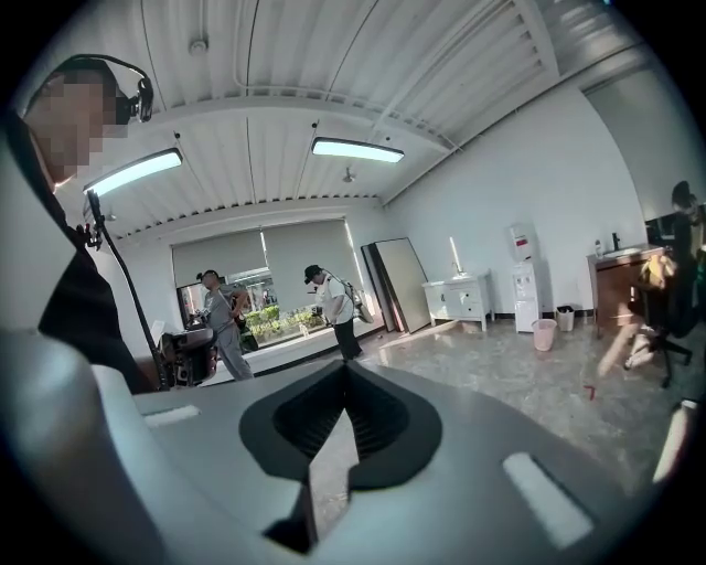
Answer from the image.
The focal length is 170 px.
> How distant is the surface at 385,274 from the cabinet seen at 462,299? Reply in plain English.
Best guess: 1.43 meters.
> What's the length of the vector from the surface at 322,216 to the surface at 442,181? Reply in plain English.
Around 2.45 meters, point to point.
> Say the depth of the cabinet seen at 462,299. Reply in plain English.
2.29 meters, roughly.
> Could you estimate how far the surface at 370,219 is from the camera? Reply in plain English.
The depth is 3.82 meters.
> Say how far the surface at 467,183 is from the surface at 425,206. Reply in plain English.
0.95 meters
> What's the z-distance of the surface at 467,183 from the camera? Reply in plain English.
Approximately 2.17 meters.
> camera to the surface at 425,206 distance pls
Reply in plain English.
Maybe 3.04 meters.
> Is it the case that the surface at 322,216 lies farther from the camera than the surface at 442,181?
yes
